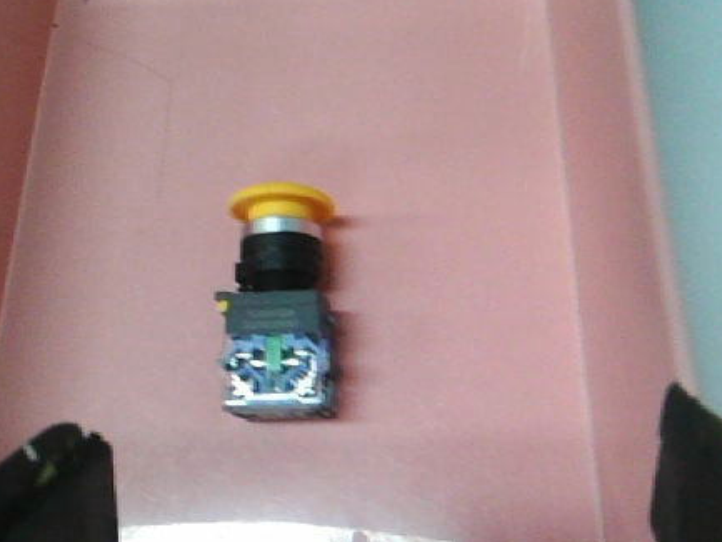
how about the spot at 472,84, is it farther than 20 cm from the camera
yes
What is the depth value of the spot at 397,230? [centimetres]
approx. 31.0 cm
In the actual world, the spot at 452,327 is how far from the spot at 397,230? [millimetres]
approx. 43 mm
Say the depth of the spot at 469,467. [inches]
approx. 10.8 in
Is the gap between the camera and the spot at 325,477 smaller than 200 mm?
no
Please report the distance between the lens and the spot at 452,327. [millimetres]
approx. 293 mm
